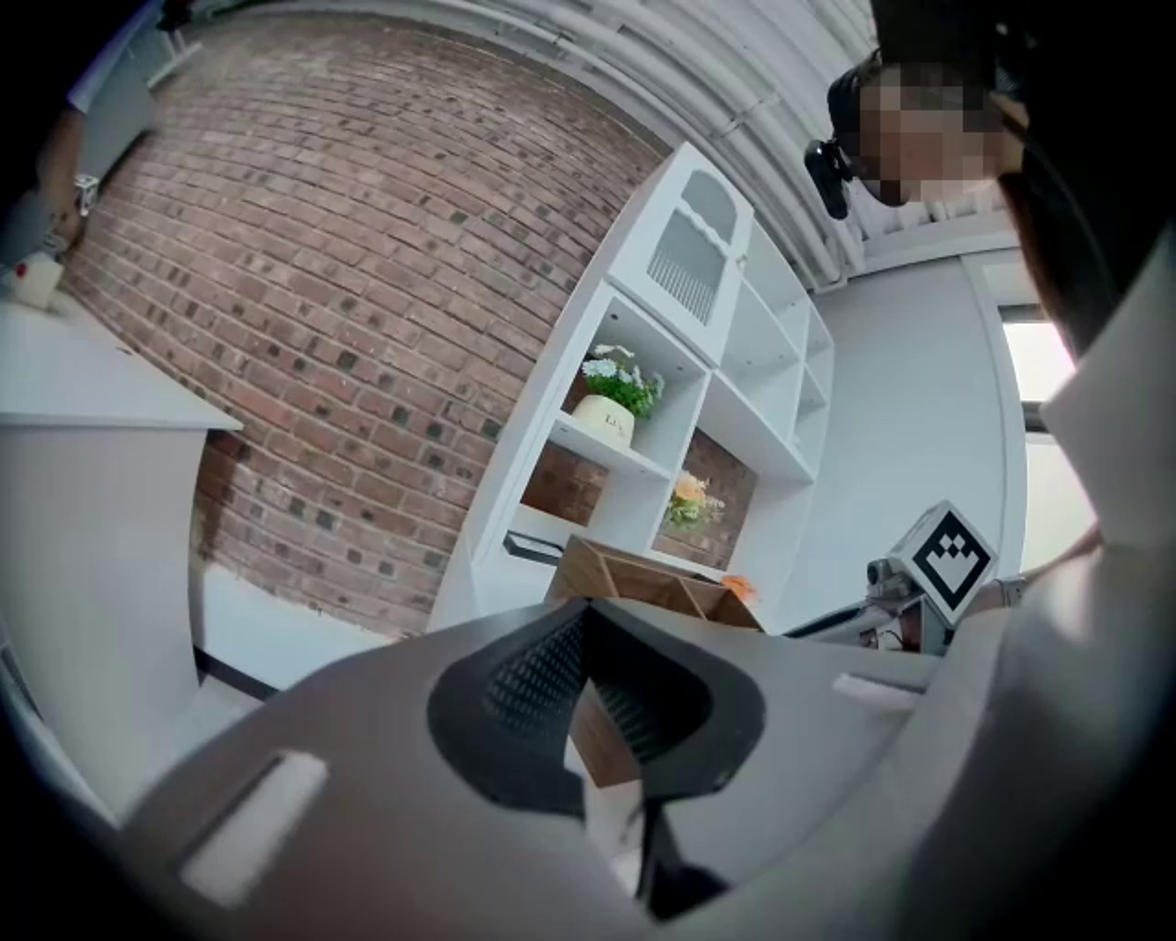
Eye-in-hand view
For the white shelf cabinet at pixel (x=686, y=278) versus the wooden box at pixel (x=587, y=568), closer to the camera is the wooden box.
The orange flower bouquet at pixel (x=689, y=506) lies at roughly 58.7 centimeters from the camera.
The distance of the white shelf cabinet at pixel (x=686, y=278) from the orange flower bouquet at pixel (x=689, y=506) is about 49.0 centimeters.
